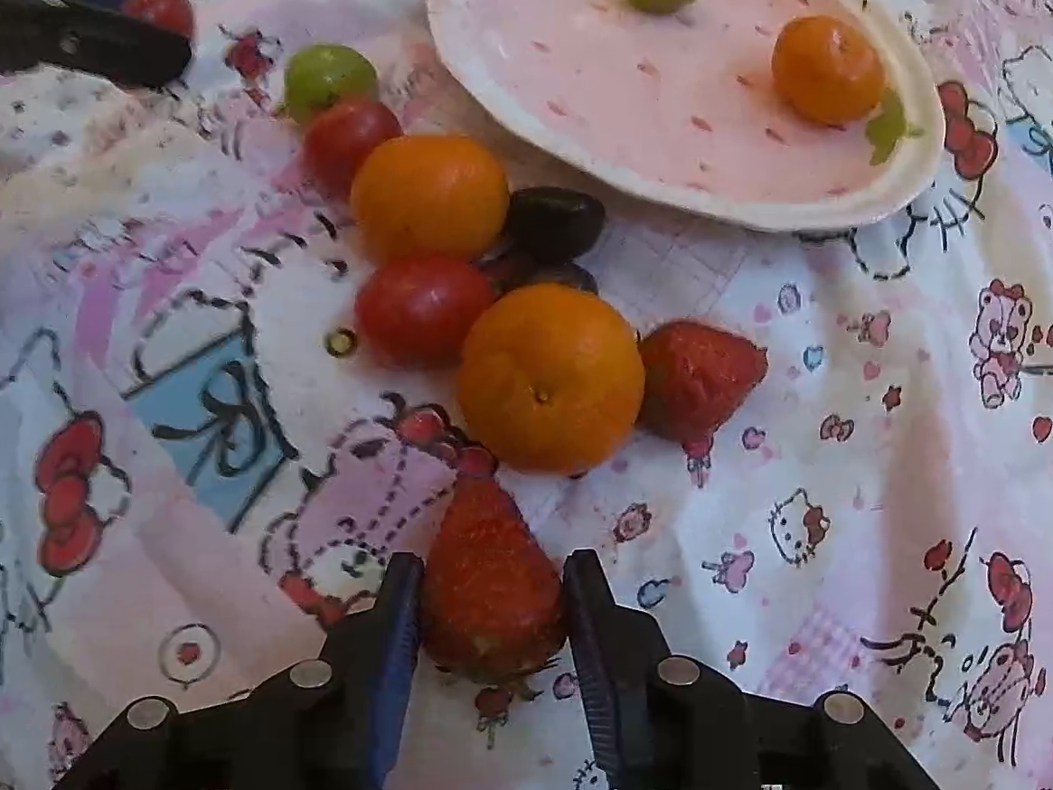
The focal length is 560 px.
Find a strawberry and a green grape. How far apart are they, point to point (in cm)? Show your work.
Strawberry: at (489, 587), depth ≈ 10.1 cm
Green grape: at (328, 80), depth ≈ 15.0 cm
Gap across the image ≈ 15.1 cm
Depth gap = 15.0 − 10.1 = 4.9 cm
Distance = √(gap across the image² + depth gap²) = √(15.1² + 4.9²) = 15.9 cm
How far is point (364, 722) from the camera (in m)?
0.07
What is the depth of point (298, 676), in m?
0.07
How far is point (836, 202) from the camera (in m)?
0.14
